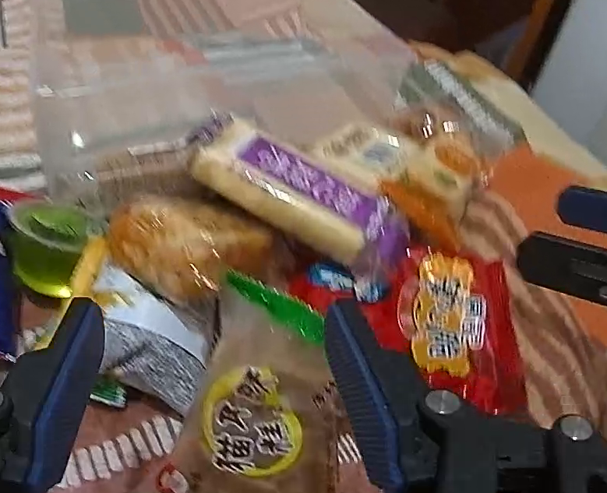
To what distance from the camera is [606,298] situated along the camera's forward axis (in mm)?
134

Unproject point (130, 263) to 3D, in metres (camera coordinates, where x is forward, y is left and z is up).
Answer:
(0.188, 0.070, -0.008)

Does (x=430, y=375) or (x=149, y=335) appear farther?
(x=430, y=375)

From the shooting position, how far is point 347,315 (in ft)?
0.347

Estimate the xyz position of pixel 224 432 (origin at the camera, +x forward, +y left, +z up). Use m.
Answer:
(0.142, 0.023, -0.059)

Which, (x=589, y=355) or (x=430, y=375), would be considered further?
(x=589, y=355)

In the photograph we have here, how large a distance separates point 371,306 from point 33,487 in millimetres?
177

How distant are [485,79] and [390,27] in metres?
1.640

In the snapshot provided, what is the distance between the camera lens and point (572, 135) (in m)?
1.234

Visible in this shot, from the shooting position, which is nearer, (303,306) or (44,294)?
(303,306)

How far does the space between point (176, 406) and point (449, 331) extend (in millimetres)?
125

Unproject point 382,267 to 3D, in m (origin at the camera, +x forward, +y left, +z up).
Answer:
(0.228, -0.038, -0.010)

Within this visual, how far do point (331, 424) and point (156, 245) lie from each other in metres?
0.096

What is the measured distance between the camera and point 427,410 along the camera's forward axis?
0.077 meters

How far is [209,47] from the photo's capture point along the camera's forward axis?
0.401 meters

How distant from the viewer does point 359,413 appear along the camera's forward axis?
0.087 meters

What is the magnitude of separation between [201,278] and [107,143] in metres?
0.122

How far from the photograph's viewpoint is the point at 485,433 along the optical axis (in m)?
0.071

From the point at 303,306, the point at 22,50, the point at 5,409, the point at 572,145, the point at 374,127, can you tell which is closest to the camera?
the point at 5,409

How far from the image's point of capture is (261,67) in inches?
10.44

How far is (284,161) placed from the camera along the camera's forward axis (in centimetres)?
23.7

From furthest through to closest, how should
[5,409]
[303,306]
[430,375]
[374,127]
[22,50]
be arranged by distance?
[22,50]
[374,127]
[430,375]
[303,306]
[5,409]

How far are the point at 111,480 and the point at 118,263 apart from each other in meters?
0.094
